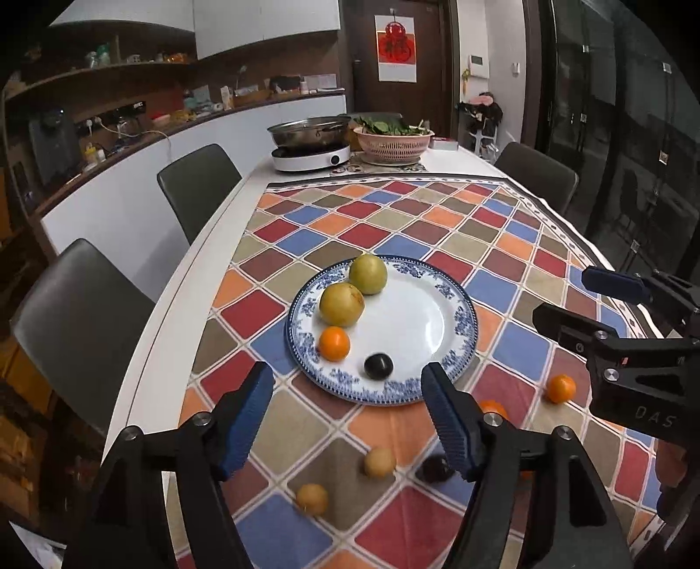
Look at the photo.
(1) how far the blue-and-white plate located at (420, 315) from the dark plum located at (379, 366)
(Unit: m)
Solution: roughly 0.096 metres
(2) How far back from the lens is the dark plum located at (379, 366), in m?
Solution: roughly 0.240 metres
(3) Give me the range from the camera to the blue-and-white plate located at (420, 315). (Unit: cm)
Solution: roughly 30.6 centimetres
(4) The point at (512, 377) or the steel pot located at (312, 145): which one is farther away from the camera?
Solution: the steel pot located at (312, 145)
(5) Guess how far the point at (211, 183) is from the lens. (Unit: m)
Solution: roughly 0.776 metres
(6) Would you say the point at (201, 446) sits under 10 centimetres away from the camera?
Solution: yep
